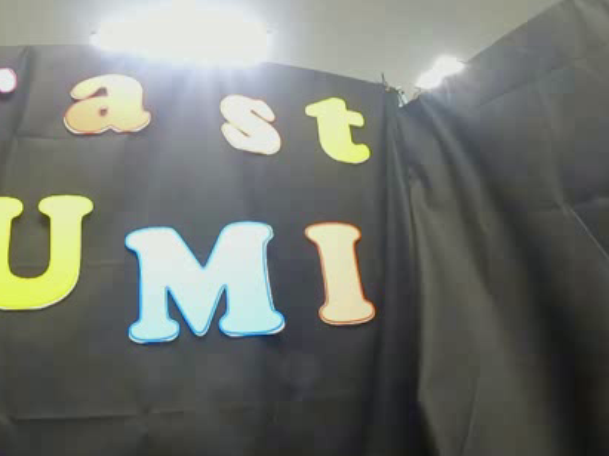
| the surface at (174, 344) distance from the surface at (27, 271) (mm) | 372 |
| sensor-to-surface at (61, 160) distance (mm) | 1073 |
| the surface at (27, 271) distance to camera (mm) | 917 |
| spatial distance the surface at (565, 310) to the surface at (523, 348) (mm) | 137 |
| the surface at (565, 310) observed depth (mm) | 851 |
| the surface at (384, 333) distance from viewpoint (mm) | 1159 |
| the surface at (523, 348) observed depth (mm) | 918 |
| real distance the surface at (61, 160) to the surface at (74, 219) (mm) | 195 |
